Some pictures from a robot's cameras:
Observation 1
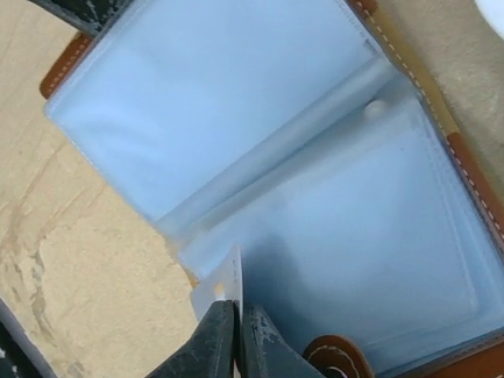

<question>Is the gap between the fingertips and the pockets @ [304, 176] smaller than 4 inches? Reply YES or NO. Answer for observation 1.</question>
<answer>YES</answer>
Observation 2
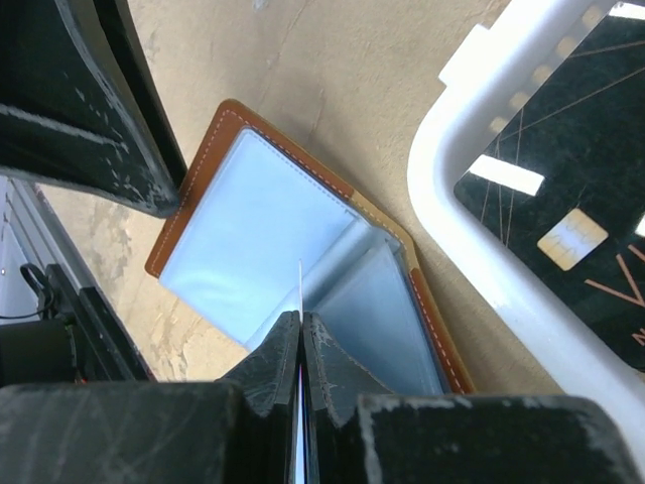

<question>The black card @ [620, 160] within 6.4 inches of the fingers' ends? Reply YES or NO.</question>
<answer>YES</answer>
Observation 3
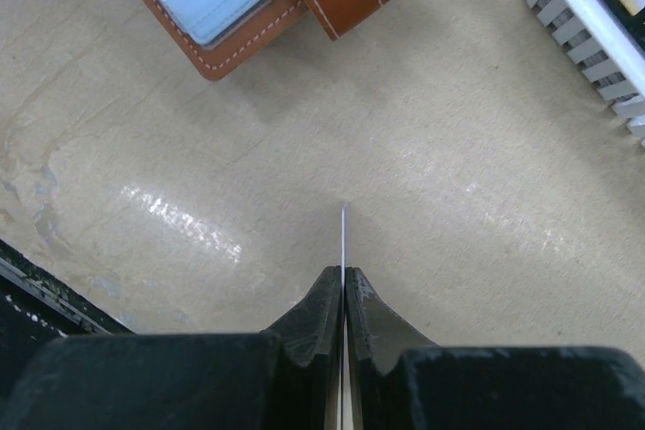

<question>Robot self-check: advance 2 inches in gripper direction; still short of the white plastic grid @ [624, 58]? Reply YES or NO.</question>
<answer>NO</answer>
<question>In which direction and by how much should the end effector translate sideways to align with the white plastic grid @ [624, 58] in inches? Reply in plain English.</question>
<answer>That's 3.5 inches to the right.</answer>
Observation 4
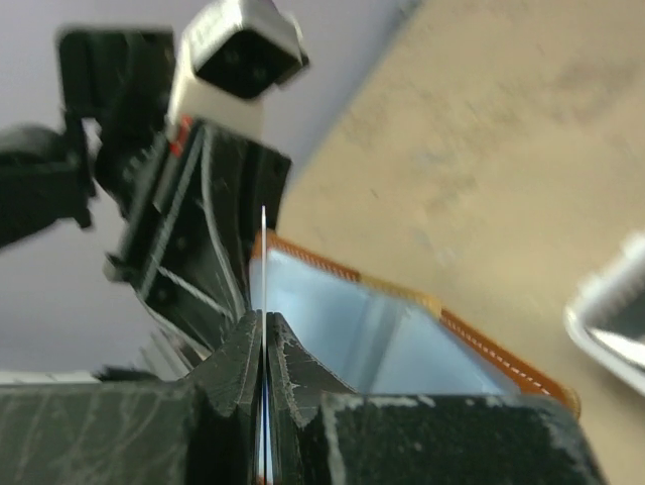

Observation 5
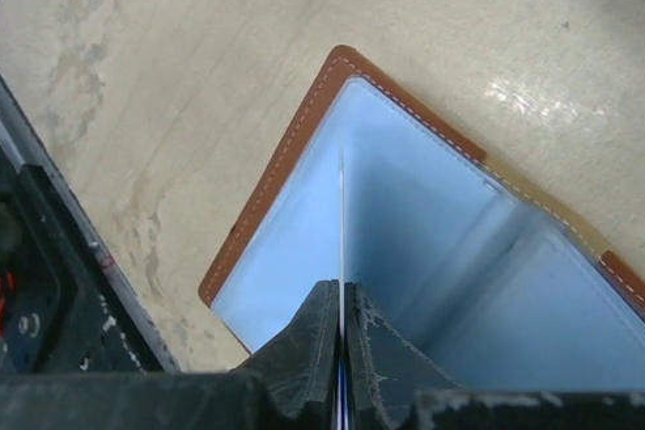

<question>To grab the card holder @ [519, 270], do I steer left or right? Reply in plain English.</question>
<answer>I'd say right.</answer>
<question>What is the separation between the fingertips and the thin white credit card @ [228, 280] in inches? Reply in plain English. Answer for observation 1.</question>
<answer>It measures 0.5 inches.</answer>
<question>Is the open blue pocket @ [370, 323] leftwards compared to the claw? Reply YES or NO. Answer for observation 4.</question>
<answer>NO</answer>
